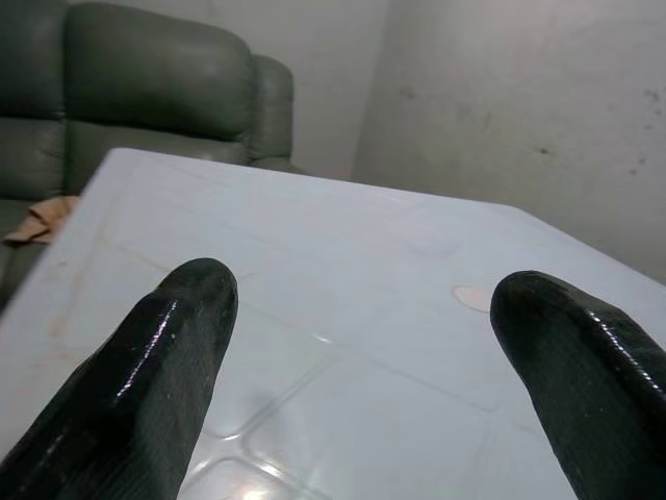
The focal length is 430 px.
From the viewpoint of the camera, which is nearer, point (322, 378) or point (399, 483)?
point (399, 483)

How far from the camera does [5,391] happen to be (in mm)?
222

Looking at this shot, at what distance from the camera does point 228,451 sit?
21.9cm

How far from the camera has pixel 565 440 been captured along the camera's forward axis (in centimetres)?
7.5

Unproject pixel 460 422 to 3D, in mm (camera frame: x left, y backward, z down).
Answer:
(-82, -275, 115)

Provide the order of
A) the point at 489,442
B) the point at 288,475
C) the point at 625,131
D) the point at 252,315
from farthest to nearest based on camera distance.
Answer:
the point at 625,131 → the point at 252,315 → the point at 489,442 → the point at 288,475

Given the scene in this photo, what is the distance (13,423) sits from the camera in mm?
207

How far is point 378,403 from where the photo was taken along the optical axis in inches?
10.83

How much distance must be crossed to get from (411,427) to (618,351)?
0.219 meters

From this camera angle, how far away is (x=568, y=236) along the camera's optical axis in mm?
807

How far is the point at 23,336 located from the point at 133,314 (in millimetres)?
249

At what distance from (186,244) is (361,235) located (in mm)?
226

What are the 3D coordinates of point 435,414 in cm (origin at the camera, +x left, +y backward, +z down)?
(-6.6, -27.8, 11.0)

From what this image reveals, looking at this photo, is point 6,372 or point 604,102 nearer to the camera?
point 6,372

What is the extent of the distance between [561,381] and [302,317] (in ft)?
0.913

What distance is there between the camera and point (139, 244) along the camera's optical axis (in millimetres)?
393

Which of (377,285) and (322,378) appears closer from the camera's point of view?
(322,378)

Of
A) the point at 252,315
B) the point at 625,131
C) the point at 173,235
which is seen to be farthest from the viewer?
the point at 625,131

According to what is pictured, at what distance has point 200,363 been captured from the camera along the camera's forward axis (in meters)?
0.079

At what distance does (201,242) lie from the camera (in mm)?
425

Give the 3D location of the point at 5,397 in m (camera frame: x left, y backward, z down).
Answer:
(0.173, -0.219, 0.079)

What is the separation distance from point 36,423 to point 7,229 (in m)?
1.056
